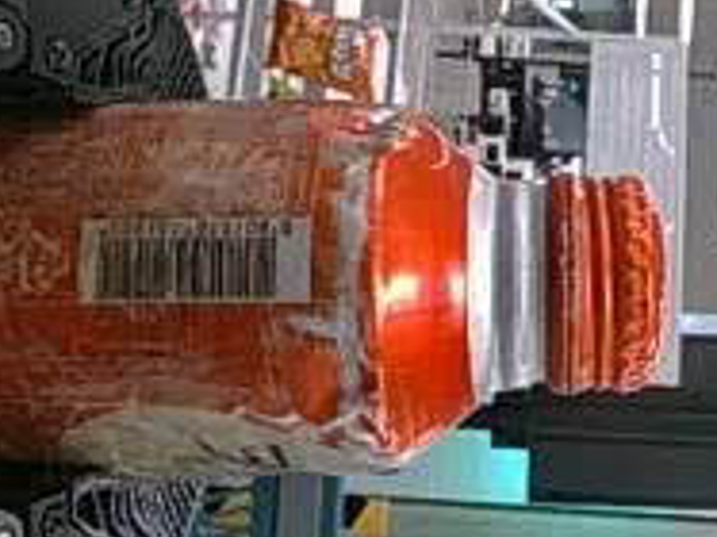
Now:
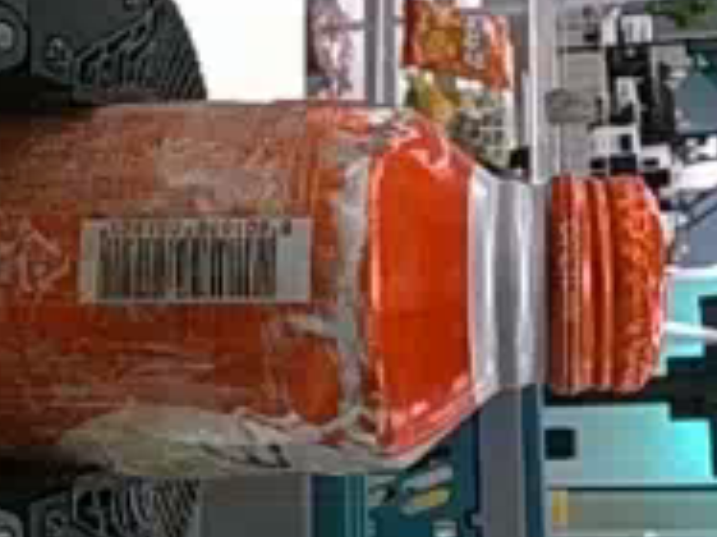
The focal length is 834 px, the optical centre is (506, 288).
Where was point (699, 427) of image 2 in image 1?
[519, 456]
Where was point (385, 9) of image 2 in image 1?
[255, 7]
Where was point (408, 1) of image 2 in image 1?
[280, 2]
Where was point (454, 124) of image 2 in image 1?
hidden
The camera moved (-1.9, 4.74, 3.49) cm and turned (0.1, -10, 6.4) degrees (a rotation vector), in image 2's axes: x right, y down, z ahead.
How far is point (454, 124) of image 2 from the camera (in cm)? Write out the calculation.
Match in image 1: hidden, so can't triangulate
Depth by eye ≈ 159.0 cm
